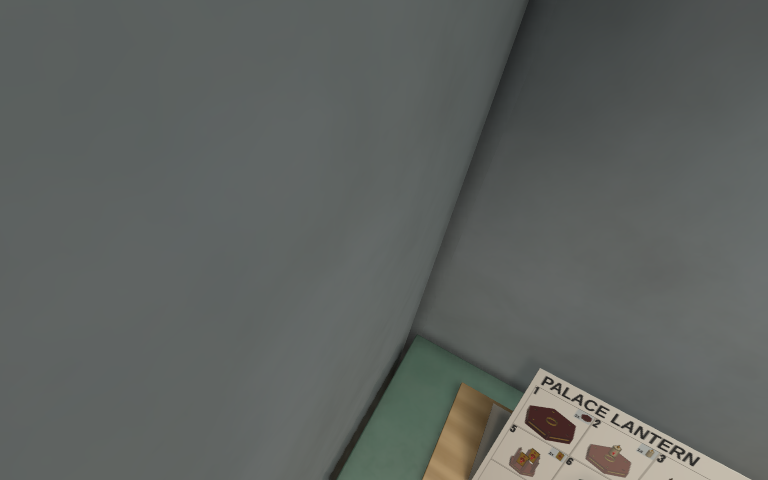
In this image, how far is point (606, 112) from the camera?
18.15 inches

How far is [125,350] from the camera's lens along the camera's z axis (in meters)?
0.11

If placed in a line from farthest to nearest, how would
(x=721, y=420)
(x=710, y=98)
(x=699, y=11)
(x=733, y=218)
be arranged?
(x=721, y=420)
(x=733, y=218)
(x=710, y=98)
(x=699, y=11)

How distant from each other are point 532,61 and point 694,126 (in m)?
0.20

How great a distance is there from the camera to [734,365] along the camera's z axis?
0.58 m

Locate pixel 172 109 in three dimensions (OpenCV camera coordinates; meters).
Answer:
(-0.051, -0.031, 0.090)

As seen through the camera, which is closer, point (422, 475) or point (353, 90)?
point (353, 90)

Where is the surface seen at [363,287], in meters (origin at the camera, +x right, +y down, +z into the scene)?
(-0.018, 0.042, 0.333)

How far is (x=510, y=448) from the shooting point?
673 millimetres

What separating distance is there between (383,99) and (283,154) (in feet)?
0.26

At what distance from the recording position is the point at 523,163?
21.72 inches

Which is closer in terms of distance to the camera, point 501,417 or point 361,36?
point 361,36

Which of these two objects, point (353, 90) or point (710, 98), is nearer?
point (353, 90)

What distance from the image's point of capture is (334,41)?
135mm

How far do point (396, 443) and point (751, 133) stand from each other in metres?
0.75

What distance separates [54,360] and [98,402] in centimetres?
2.7

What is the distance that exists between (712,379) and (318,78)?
79.7 centimetres

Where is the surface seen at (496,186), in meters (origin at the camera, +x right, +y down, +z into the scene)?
(0.179, -0.085, 0.596)

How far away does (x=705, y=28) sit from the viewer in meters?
0.38

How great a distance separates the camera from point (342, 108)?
0.530ft

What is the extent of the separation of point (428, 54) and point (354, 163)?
0.282 ft

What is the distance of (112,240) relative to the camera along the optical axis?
91 millimetres

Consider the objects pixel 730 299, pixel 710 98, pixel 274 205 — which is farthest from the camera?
pixel 730 299
